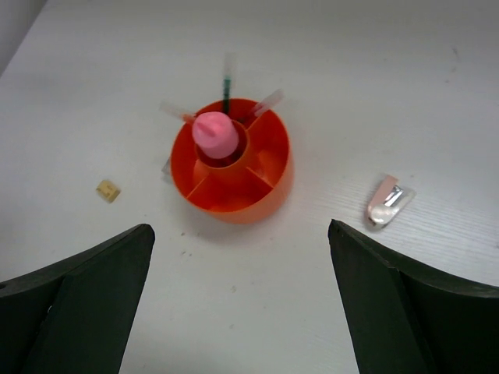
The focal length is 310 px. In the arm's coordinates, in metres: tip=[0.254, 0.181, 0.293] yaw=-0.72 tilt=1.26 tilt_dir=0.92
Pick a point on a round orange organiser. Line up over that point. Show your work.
Round orange organiser: at (239, 192)
Spot straight below the gripper: (293, 279)
Error right in the image ≈ -0.062 m
Error up in the image ≈ 0.110 m
Image right, in the arm's axes = (cos(yaw), sin(yaw)) = (cos(-0.72), sin(-0.72)) = (0.752, -0.659)
Image up, in the arm's axes = (-sin(yaw), cos(yaw)) = (0.659, 0.752)
Move = error right · image right + error up · image up = -0.062 · (0.752, -0.659) + 0.110 · (0.659, 0.752) = (0.026, 0.124) m
Target = tip + move = (0.254, 0.181) + (0.026, 0.124) = (0.280, 0.305) m
Length of the move = √(0.026² + 0.124²) = 0.127 m
Lined up before moving (within 0.02 m)? 0.127 ≥ 0.02, so no
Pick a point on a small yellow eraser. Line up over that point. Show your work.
Small yellow eraser: at (107, 190)
Spot straight below the gripper: (293, 279)
Error right in the image ≈ -0.281 m
Error up in the image ≈ 0.141 m
Image right, in the arm's axes = (cos(yaw), sin(yaw)) = (cos(-0.72), sin(-0.72)) = (0.752, -0.659)
Image up, in the arm's axes = (-sin(yaw), cos(yaw)) = (0.659, 0.752)
Move = error right · image right + error up · image up = -0.281 · (0.752, -0.659) + 0.141 · (0.659, 0.752) = (-0.118, 0.291) m
Target = tip + move = (0.254, 0.181) + (-0.118, 0.291) = (0.136, 0.472) m
Length of the move = √((-0.118)² + 0.291²) = 0.314 m
Lined up before moving (within 0.02 m)? 0.314 ≥ 0.02, so no
